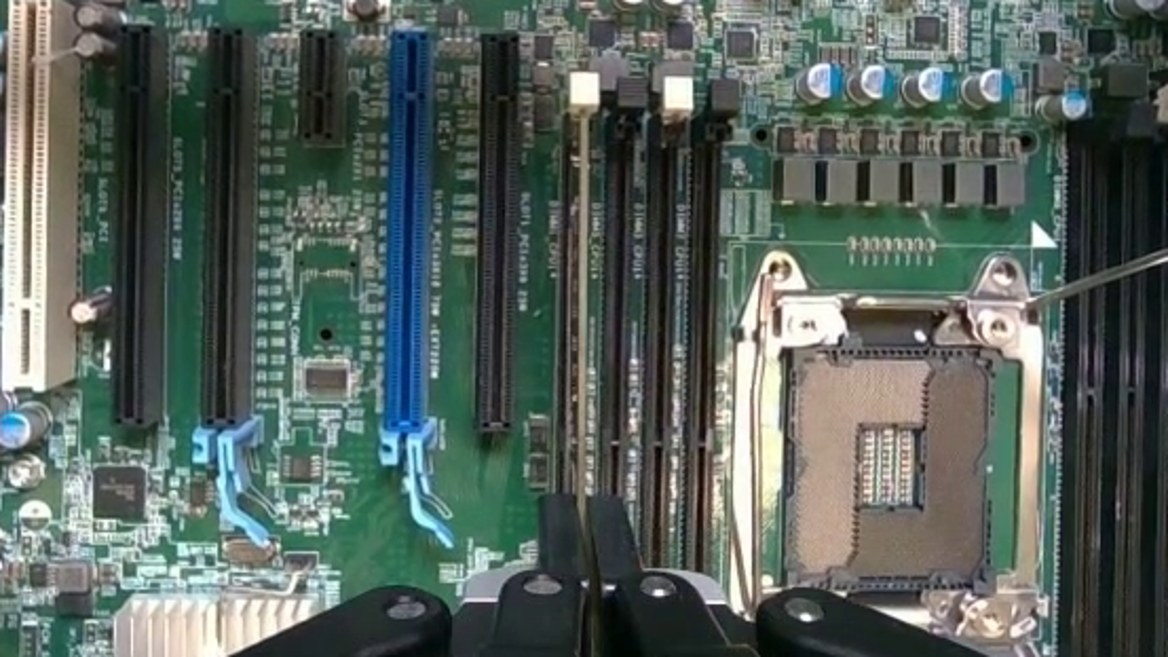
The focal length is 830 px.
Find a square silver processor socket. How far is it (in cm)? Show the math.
Location: (896, 463)
Opposite edges: (886, 590), (890, 351)
Size in pixels = √((890 - 886)² + (590 - 351)²) = 239 px
Actual size ≈ 5.9 cm
Distance = focal length · actual size / size in pixels = 830 · 5.9 / 239 = 20.5 cm
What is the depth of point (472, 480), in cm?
19.9
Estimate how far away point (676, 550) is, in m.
0.199
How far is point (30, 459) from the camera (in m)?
0.194
